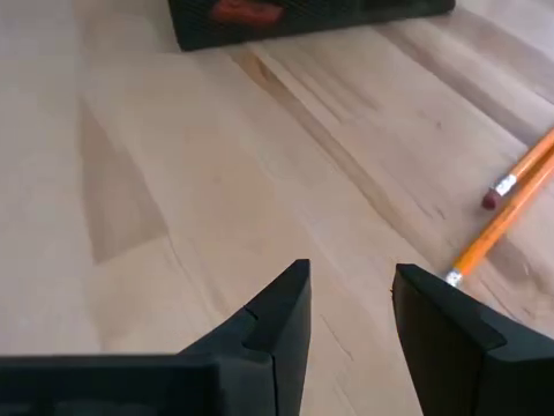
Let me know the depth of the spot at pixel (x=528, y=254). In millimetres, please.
Around 150 mm.

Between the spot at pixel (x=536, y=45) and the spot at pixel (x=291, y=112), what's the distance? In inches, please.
7.5 in

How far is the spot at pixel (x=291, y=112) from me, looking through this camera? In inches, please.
Looks like 8.2 in.

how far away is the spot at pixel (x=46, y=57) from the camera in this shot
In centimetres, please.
It's about 24.7 cm away.

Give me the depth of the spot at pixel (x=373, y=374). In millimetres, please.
The spot at pixel (x=373, y=374) sits about 126 mm away.

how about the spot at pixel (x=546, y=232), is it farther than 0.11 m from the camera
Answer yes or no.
yes

